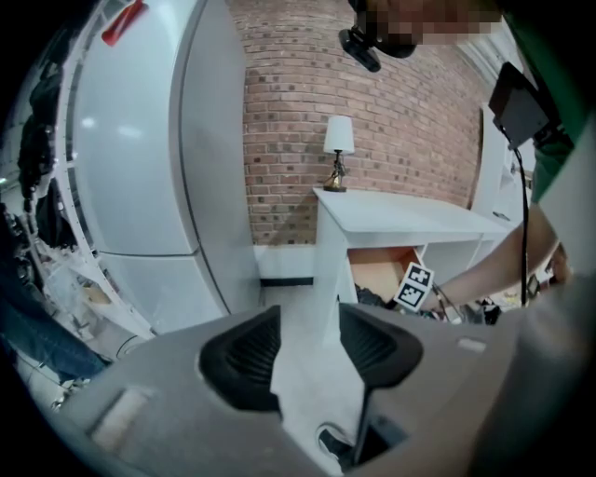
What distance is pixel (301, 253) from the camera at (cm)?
93.5 cm

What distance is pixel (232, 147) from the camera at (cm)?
49.4 cm

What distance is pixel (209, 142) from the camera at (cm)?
31.3 cm

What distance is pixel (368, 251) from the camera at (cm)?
46.4 cm

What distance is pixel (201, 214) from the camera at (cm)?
31.6 cm

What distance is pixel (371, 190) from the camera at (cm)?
84.3 cm

